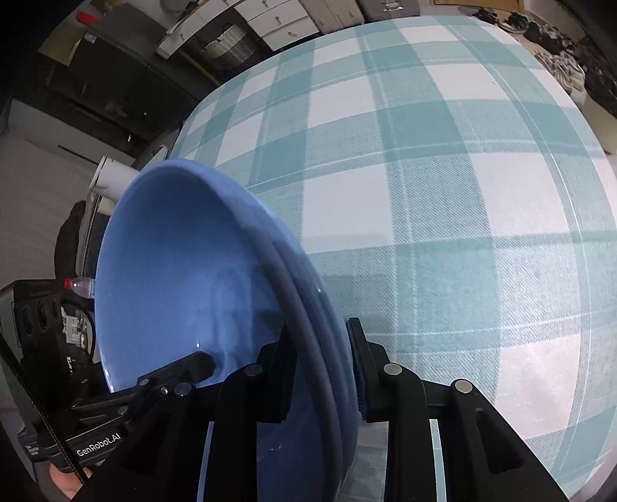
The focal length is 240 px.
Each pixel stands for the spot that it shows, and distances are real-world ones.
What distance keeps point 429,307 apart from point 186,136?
20.57 inches

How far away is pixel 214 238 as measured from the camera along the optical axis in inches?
5.23

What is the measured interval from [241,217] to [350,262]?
11.9 cm

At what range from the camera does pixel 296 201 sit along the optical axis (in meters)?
0.208

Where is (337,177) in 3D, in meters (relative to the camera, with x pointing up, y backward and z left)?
(0.079, -0.195, -0.016)

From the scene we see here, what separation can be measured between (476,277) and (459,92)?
18.9cm

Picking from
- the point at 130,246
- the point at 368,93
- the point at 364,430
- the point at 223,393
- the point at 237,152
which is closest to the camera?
the point at 223,393

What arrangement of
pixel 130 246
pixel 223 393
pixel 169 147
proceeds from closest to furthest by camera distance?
1. pixel 223 393
2. pixel 130 246
3. pixel 169 147

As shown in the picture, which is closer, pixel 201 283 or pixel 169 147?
pixel 201 283

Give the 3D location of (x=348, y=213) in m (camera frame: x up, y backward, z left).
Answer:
(0.043, -0.183, -0.023)

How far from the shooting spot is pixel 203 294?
0.151 m

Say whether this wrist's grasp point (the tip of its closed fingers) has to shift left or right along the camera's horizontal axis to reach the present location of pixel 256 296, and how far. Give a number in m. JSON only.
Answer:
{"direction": "left", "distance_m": 0.040}

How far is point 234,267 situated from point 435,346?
13.9 centimetres

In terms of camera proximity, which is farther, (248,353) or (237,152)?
(237,152)

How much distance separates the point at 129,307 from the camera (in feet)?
0.398

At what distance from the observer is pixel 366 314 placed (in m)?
0.161

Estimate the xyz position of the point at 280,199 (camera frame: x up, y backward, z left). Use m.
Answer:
(0.065, -0.217, 0.036)

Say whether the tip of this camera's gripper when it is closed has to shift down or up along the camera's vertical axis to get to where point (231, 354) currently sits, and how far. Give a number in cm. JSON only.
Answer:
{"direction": "down", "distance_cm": 2.4}

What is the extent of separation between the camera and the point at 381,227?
16.9 centimetres

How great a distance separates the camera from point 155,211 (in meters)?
0.107

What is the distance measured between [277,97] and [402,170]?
228 mm

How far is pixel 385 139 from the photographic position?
7.18 inches

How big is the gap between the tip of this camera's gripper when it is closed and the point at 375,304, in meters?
0.050

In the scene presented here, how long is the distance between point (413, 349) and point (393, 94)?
0.241m

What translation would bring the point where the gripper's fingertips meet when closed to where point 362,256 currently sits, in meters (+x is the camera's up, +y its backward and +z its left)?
(0.045, -0.042, -0.031)

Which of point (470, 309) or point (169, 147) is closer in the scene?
point (470, 309)

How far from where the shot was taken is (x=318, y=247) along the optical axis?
18.8cm
